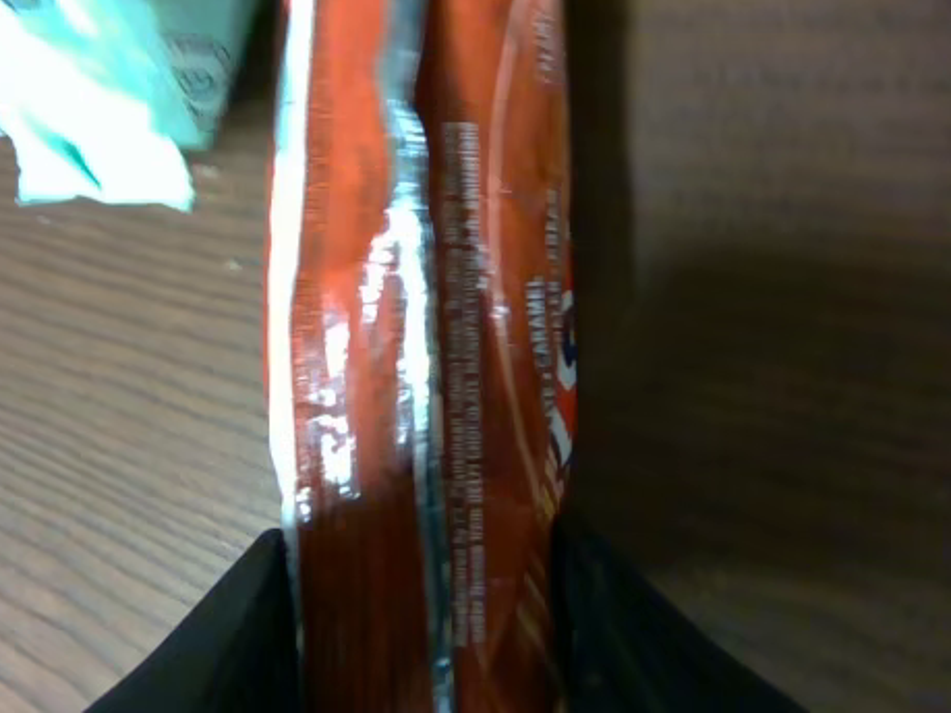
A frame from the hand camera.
Input: In this wrist-cam shot, is the green packet at column 96, row 48 right of the fingers?
Output: No
Input: how much sideways and how much vertical for the gripper to target the orange foil-wrapped snack bar at column 419, row 291
Output: 0.2 centimetres to the right and 4.4 centimetres up, then it's aligned.
Input: Up or down relative to the camera picture to get the arm pointing at the green packet at column 96, row 48?
Output: Move the hand up.
Input: How much reach is still needed along the approach axis to get level with the green packet at column 96, row 48?
Output: I'd say 1.1 centimetres.
